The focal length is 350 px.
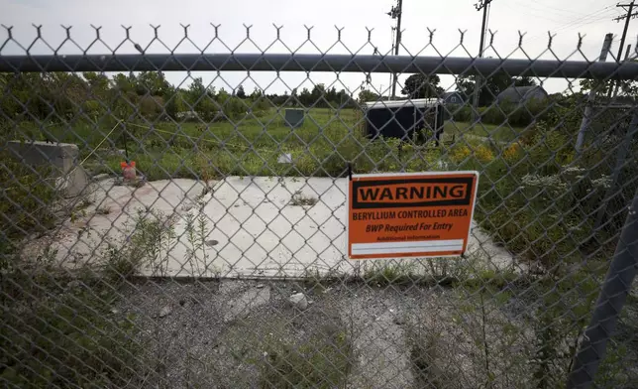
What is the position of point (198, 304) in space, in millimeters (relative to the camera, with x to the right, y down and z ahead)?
(-977, 888, 2861)

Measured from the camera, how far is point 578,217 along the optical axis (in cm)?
362

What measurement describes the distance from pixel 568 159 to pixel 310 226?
2.99 m

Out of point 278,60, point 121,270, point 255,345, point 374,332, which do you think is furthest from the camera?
point 121,270

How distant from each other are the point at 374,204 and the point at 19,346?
1835mm

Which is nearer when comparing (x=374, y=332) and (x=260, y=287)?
(x=374, y=332)

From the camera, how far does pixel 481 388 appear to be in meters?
1.89

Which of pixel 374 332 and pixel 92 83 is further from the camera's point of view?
pixel 374 332

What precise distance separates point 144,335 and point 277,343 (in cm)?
90

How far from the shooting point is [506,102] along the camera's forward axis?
4.66 feet

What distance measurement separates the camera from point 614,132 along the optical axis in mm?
4133

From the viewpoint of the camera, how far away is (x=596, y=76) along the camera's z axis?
1.25m

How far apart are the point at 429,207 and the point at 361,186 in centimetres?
28

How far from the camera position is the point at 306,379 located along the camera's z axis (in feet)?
6.03

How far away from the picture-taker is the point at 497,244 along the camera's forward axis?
4.03 m

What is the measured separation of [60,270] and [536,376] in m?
2.64

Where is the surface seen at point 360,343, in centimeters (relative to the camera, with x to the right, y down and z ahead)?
(28, 102, 240)

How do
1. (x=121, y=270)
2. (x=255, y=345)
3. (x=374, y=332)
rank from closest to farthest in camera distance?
(x=255, y=345), (x=374, y=332), (x=121, y=270)

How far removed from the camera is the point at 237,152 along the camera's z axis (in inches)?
338

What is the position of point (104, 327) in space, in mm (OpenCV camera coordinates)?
(-1259, 782, 2070)

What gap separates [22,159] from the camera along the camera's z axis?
4.53ft

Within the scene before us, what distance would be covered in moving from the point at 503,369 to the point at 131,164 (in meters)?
2.56

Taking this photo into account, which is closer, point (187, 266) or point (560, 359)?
point (560, 359)
